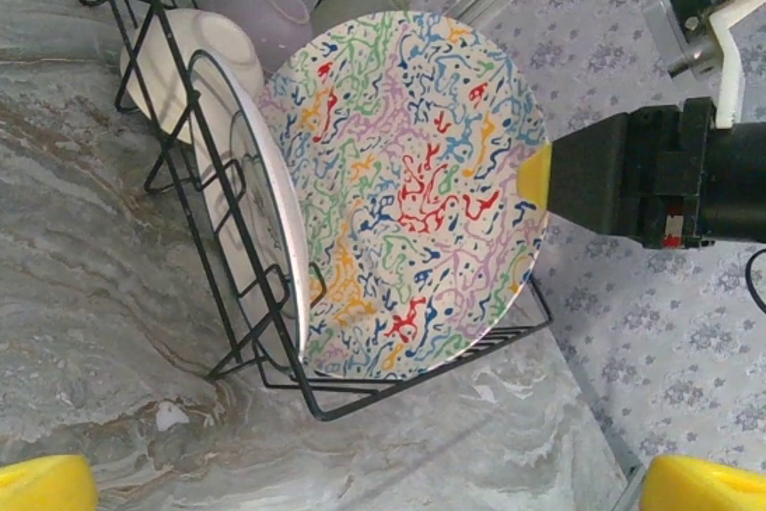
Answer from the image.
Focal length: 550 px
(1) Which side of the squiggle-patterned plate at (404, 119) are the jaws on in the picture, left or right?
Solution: left
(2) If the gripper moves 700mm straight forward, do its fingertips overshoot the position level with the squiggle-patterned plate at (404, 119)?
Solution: yes
